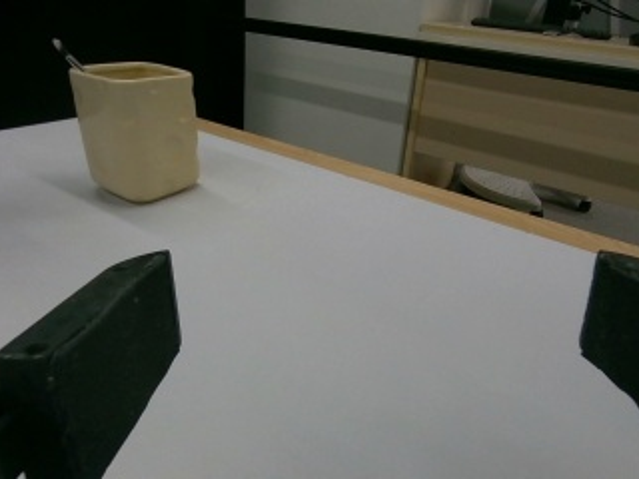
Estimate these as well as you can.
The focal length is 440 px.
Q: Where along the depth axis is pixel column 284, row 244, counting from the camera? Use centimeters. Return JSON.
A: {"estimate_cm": 35.6}
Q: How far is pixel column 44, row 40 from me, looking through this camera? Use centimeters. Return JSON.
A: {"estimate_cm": 99.1}
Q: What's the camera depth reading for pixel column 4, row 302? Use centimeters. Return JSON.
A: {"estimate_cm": 27.5}
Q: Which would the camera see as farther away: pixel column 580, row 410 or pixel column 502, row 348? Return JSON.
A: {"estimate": "pixel column 502, row 348"}
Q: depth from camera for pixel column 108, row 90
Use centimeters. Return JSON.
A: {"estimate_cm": 34.9}
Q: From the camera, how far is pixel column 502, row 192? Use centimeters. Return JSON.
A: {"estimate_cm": 179.3}
